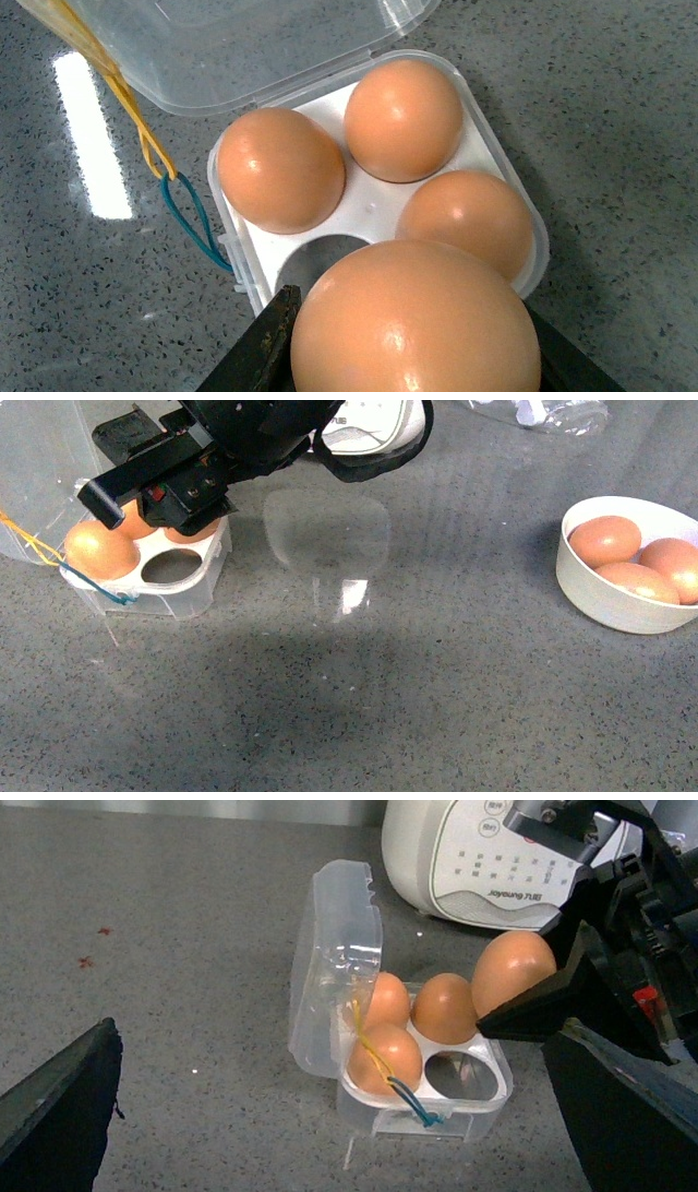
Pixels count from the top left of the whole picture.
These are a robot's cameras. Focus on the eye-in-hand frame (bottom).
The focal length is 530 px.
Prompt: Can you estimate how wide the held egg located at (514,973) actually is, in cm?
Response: Something like 4.7 centimetres.

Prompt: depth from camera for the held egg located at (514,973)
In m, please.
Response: The held egg located at (514,973) sits about 0.263 metres away.

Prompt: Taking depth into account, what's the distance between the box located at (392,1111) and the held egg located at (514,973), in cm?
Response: Roughly 9.9 centimetres.

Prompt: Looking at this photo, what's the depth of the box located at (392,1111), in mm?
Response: Approximately 287 millimetres.

